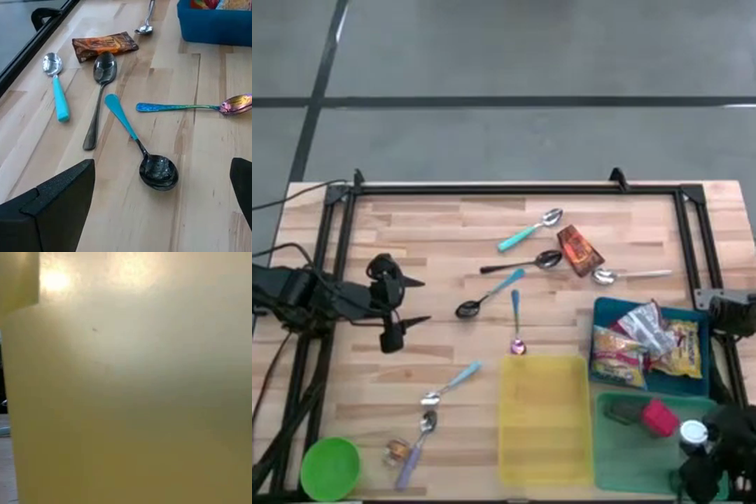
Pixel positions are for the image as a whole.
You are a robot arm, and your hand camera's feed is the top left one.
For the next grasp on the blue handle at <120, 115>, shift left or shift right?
left
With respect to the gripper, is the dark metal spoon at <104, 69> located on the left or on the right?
left
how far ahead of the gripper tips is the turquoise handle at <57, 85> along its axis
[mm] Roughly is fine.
303
